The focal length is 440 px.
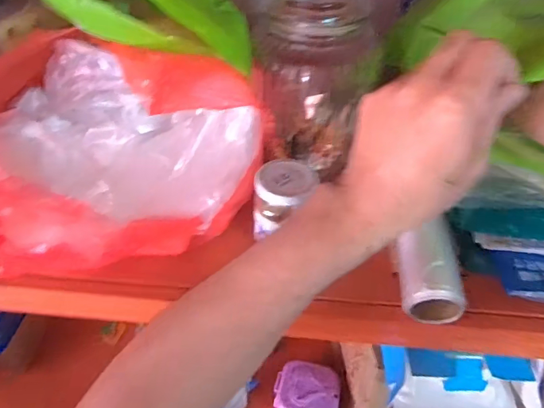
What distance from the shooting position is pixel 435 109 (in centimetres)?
25.3

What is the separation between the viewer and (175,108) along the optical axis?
1.149 ft

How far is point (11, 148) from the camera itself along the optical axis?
1.358 feet

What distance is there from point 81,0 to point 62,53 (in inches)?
4.15

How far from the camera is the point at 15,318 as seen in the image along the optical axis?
65.0 centimetres

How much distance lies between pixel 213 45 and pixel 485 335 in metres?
0.368

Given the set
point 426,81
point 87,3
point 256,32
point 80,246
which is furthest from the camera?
point 256,32

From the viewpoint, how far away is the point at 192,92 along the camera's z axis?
35.6cm

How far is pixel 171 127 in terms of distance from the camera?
47.1 cm

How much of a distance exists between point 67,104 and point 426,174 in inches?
14.44

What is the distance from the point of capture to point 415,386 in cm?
45.8

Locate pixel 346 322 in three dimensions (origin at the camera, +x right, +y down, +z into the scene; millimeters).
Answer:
(74, 118, 444)

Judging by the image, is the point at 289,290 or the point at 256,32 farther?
the point at 256,32

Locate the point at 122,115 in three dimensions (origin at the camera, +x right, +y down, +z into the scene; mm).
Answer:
(-158, -94, 449)

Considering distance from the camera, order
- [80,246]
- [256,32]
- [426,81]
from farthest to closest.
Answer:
1. [256,32]
2. [80,246]
3. [426,81]

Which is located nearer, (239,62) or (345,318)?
(239,62)

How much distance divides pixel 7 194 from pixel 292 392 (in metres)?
0.449

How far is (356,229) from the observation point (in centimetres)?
27.5

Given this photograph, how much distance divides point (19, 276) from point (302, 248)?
247 mm

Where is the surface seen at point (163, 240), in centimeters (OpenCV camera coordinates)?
(-10.4, 3.5, 41.5)

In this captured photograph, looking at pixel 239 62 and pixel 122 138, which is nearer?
pixel 239 62

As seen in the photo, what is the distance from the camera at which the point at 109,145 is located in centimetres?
45.2

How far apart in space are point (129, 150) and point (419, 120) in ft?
0.996
